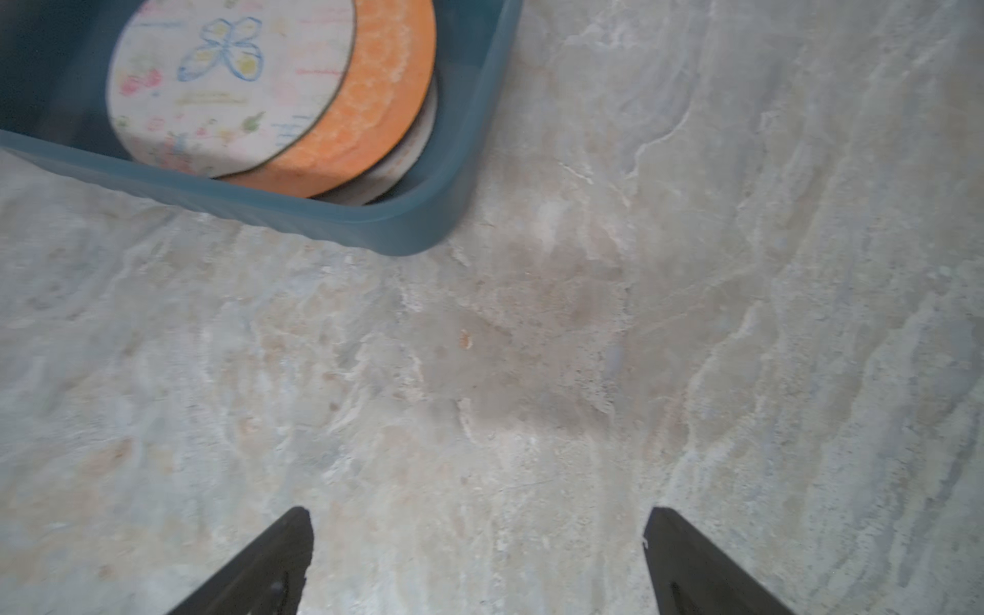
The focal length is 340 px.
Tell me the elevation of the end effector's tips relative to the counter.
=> 10.1 cm.
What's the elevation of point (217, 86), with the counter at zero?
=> 2.9 cm.
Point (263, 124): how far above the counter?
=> 3.0 cm.
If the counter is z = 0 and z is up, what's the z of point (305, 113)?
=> 3.2 cm.
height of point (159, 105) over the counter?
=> 2.8 cm.
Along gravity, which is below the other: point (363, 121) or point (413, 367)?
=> Point (413, 367).
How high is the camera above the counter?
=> 20.6 cm.
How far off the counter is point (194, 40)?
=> 2.8 cm.
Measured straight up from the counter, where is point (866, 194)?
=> 0.0 cm.
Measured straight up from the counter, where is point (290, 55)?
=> 2.9 cm.
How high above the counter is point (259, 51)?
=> 2.9 cm.
